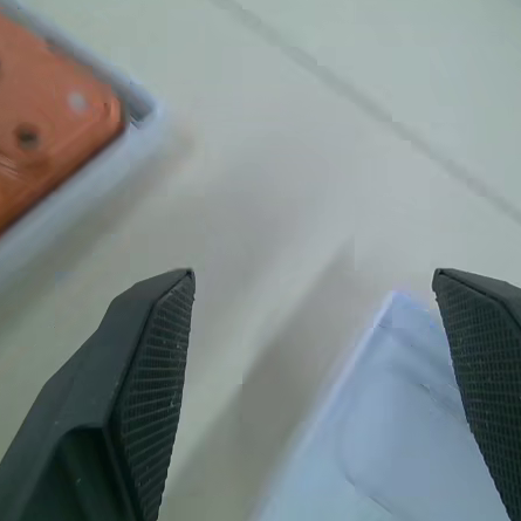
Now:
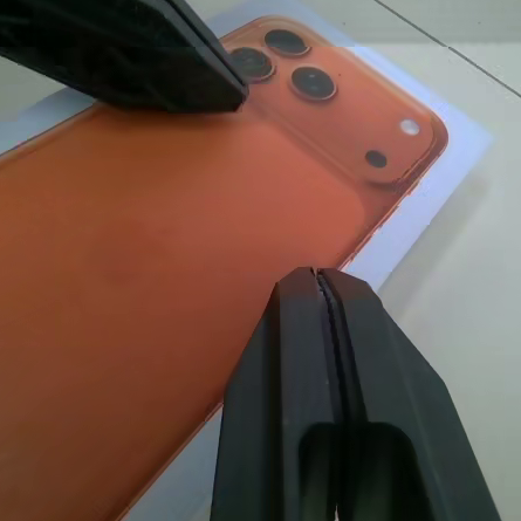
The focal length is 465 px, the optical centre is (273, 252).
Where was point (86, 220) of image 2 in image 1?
out of view
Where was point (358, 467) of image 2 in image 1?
on the gripper
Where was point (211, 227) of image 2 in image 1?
out of view
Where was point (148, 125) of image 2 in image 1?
out of view
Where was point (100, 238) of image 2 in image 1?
out of view
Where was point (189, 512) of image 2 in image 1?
out of view
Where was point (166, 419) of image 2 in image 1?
out of view
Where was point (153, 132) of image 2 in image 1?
out of view
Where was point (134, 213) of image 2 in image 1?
out of view
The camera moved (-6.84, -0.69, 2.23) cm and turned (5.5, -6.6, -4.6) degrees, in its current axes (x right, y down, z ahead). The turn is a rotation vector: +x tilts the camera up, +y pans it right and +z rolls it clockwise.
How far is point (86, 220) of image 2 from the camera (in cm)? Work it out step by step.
Same point in image 1: out of view, so can't triangulate
Depth ≈ 10.7 cm
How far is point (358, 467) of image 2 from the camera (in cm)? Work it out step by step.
Same point in image 1: it moves with the camera, so can't triangulate
Depth ≈ 6.1 cm
